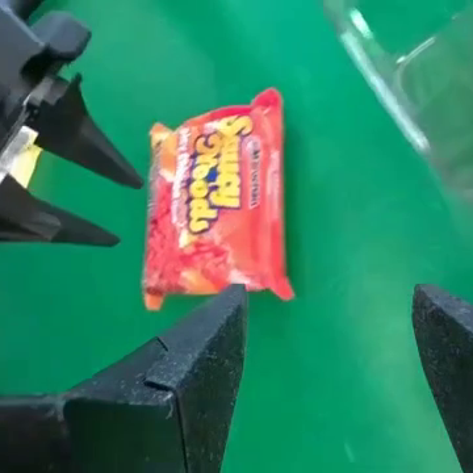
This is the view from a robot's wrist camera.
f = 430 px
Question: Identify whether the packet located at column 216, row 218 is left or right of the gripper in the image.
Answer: left

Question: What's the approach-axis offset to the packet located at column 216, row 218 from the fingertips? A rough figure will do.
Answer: Roughly 7 inches.

